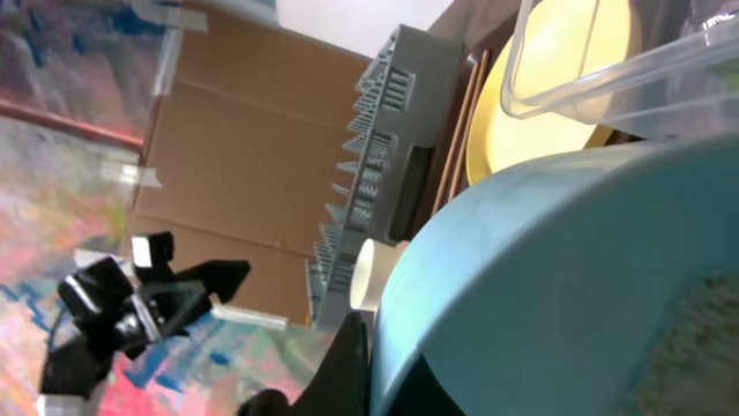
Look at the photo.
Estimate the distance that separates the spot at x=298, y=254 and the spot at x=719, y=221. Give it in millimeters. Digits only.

1070

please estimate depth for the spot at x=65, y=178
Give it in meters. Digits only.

1.018

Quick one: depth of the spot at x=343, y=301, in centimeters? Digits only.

56.2

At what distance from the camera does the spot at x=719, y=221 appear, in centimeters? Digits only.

9.1

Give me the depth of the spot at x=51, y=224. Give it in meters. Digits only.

1.021

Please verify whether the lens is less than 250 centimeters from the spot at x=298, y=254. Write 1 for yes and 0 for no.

1

